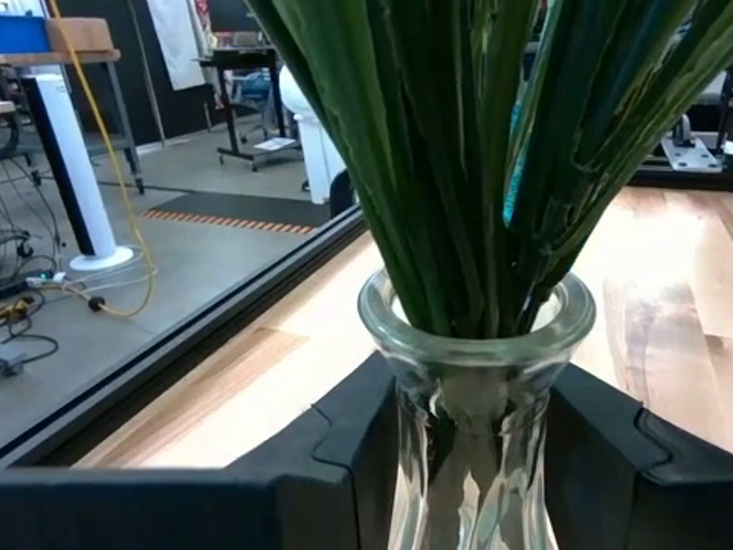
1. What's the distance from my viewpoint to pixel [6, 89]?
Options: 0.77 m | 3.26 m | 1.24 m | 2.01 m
3.26 m
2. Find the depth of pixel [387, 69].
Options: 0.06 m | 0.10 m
0.06 m
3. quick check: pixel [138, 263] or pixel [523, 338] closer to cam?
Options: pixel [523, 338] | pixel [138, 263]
pixel [523, 338]
